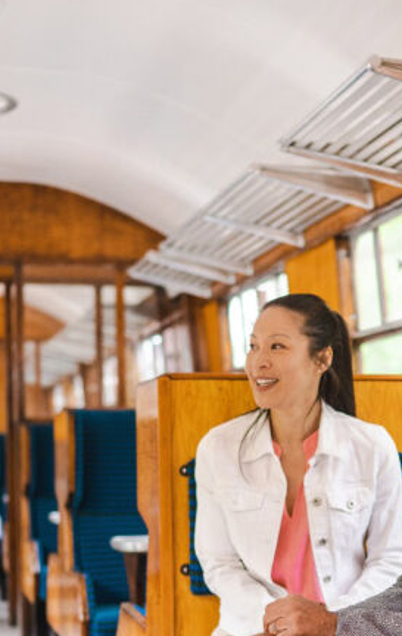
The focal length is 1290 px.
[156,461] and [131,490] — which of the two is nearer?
[156,461]

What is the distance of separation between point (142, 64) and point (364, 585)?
3.96m

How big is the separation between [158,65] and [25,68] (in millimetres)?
791

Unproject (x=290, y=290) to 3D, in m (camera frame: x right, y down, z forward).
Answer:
(0.49, -0.15, 7.08)

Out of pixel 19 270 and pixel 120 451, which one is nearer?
pixel 120 451

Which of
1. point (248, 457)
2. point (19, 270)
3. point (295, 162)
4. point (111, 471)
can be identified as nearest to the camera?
point (248, 457)

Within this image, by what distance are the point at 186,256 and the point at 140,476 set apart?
4617 mm

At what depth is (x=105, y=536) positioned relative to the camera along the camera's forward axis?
16.6 ft

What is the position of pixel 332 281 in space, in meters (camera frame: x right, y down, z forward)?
(0.66, -0.18, 6.53)

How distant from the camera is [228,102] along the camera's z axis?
6396 mm

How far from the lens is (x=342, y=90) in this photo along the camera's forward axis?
15.1 feet

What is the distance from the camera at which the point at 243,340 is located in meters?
8.37

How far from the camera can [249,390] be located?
3362 mm

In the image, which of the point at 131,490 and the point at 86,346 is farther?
the point at 86,346

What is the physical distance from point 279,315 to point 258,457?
13.1 inches

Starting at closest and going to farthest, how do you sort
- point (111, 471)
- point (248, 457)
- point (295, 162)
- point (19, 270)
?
point (248, 457)
point (111, 471)
point (295, 162)
point (19, 270)

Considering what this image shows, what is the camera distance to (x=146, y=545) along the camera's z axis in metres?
3.86

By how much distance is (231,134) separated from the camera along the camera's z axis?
22.2 feet

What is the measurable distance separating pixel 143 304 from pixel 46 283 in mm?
753

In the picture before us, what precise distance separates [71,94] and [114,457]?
2.60m

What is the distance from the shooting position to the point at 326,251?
659 centimetres

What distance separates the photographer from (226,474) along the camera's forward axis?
295 centimetres

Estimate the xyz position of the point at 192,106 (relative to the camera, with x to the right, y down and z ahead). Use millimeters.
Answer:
(-38, -1054, 6701)
